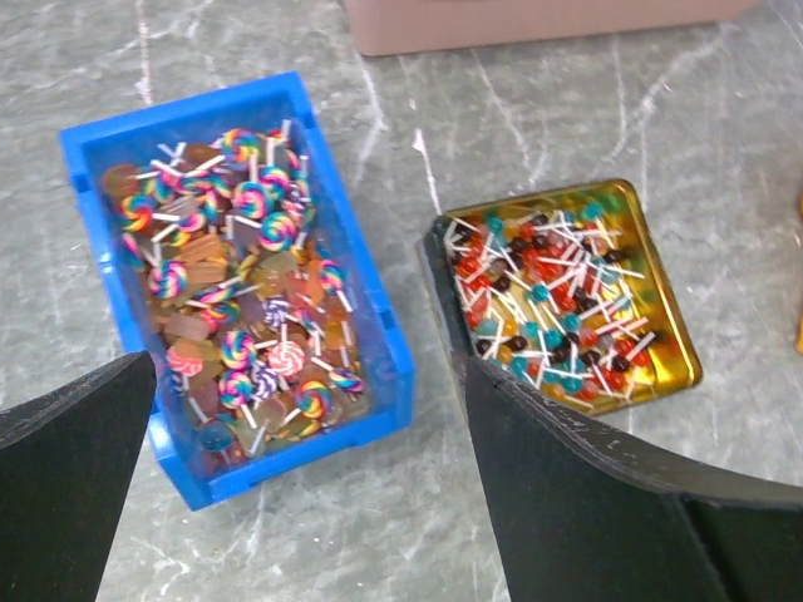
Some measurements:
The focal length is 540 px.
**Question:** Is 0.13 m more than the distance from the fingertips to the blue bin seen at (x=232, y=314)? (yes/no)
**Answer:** no

